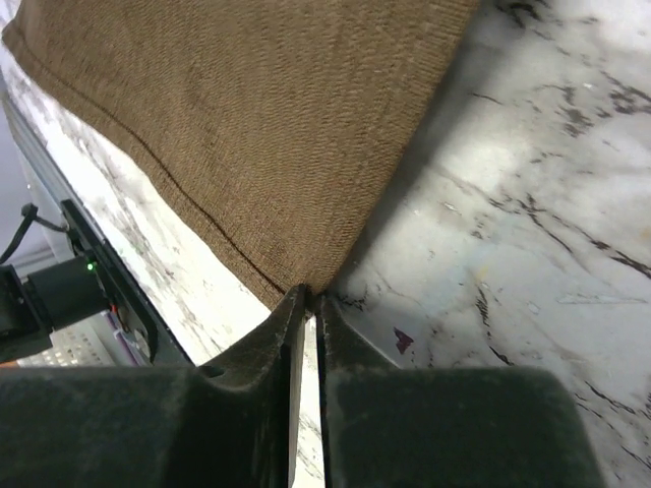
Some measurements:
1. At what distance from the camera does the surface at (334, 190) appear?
0.119 meters or so.
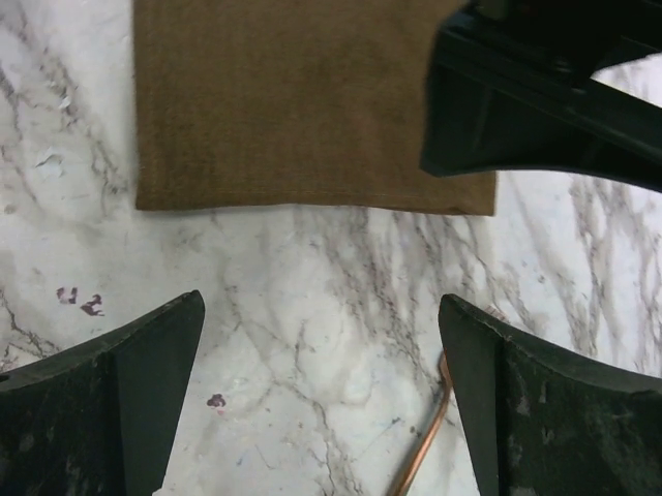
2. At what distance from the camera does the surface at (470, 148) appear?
0.173 meters or so.
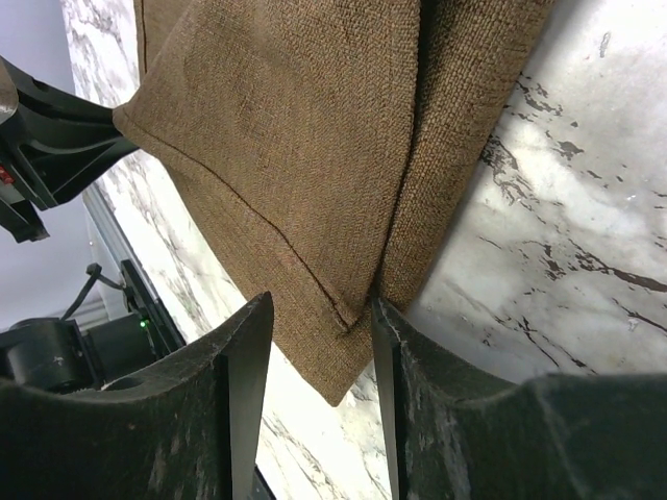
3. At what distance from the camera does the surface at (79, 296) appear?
0.428 meters or so.
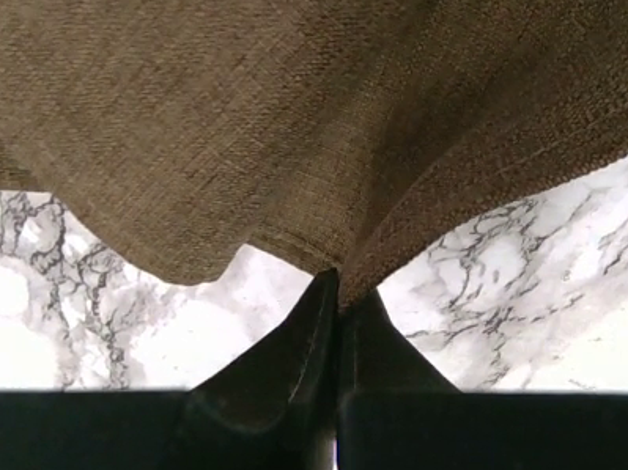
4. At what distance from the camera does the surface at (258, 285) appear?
0.211 meters or so.
